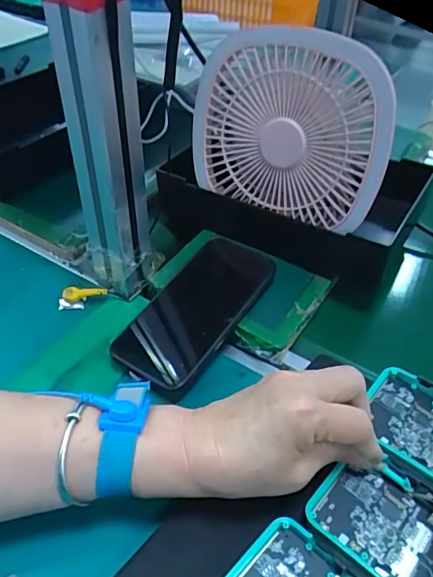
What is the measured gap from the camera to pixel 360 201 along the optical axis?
44.5cm

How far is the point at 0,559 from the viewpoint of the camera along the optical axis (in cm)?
31.3

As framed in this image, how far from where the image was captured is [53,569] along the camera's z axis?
0.31 m

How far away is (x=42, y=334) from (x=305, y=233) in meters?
0.26

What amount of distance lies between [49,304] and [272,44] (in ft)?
1.03

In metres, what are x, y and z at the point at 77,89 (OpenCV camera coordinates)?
(-0.095, -0.136, 0.339)

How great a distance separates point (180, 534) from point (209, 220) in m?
0.31

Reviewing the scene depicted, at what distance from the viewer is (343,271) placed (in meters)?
0.47

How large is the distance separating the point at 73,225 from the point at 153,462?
0.30 m

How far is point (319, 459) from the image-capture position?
1.022ft

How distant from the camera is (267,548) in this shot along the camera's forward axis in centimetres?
30.1

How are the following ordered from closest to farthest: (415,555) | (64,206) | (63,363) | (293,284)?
1. (415,555)
2. (63,363)
3. (293,284)
4. (64,206)

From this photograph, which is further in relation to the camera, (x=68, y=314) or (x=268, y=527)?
(x=68, y=314)

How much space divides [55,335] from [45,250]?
11.3cm

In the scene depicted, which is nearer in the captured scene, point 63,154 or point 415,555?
point 415,555

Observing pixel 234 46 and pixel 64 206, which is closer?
pixel 234 46

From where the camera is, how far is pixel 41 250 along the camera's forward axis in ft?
1.67

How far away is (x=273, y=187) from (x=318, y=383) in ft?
0.76

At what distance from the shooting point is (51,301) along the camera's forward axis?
46.5 cm

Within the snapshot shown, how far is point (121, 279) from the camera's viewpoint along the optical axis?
1.484ft

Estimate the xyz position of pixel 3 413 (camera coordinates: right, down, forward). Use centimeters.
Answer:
(-12.5, 7.3, 29.0)

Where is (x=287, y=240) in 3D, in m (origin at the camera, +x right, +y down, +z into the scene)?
(0.069, -0.047, 0.477)

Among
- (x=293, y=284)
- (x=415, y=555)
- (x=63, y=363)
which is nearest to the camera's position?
(x=415, y=555)
